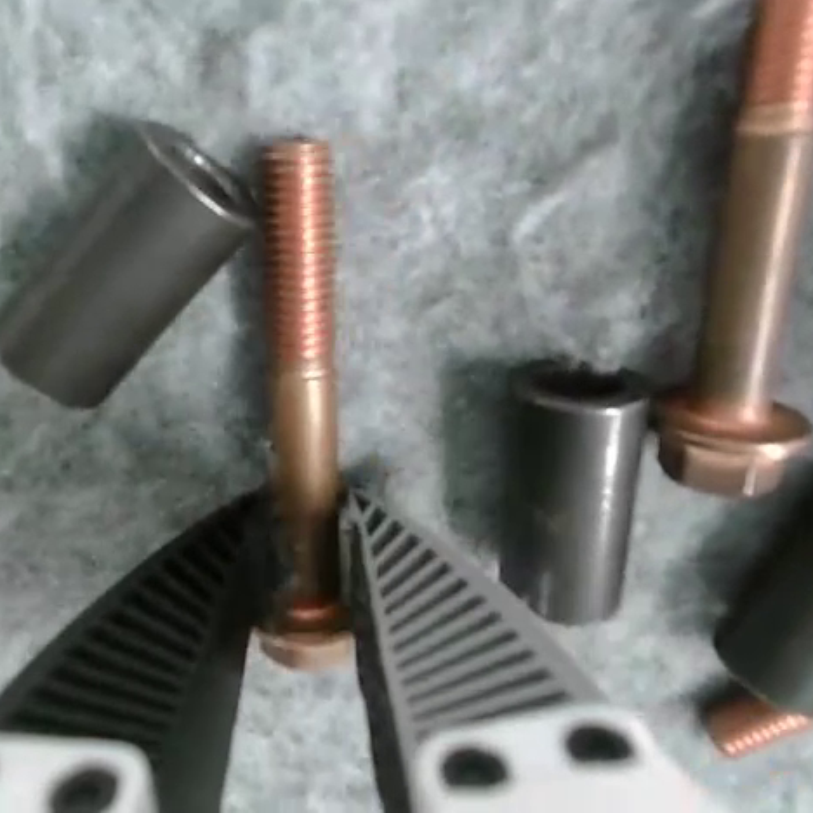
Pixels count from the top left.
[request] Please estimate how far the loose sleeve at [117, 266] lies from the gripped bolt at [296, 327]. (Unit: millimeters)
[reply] Roughly 23 millimeters
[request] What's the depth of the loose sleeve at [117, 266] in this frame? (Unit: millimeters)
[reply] Roughly 92 millimeters
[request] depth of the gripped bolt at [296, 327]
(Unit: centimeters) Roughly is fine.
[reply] Roughly 10 centimeters
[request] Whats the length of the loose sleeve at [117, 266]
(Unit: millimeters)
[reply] Roughly 36 millimeters
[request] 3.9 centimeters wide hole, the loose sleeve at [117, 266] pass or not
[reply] Yes
